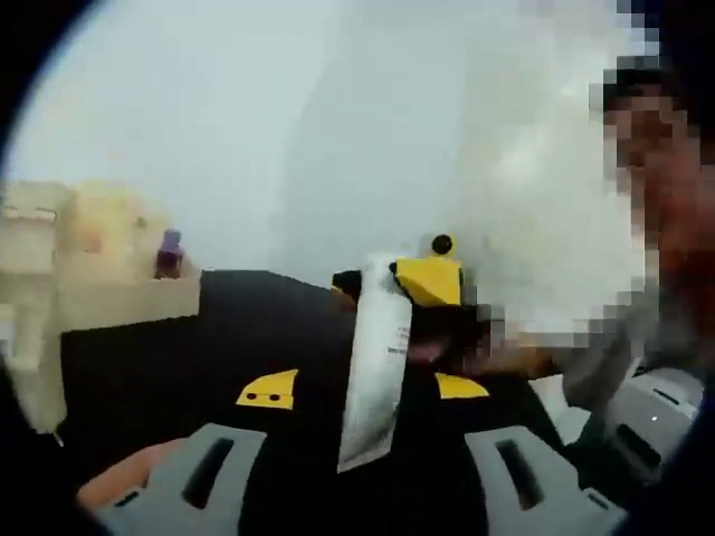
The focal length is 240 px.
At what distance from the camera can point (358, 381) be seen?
9.8cm

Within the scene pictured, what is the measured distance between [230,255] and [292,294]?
0.717 ft

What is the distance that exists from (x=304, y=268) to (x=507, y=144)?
65.8 cm

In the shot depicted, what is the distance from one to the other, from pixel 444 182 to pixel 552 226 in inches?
12.01

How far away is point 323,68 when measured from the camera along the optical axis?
617 millimetres

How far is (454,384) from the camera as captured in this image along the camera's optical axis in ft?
0.291

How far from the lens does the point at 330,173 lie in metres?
0.625

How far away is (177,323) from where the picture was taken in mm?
228

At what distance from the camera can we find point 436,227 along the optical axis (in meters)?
0.547

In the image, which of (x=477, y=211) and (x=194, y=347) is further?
(x=477, y=211)

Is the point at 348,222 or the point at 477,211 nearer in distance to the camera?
the point at 477,211

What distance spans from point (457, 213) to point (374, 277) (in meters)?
0.492

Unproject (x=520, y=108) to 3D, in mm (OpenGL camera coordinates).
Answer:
(437, 443, -435)

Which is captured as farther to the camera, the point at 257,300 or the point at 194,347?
the point at 257,300

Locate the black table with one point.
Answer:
[145, 369]

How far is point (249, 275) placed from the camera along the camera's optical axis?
0.591 m

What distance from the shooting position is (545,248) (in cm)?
45.3

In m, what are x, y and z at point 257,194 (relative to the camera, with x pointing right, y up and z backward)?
(-0.294, 0.205, -0.594)
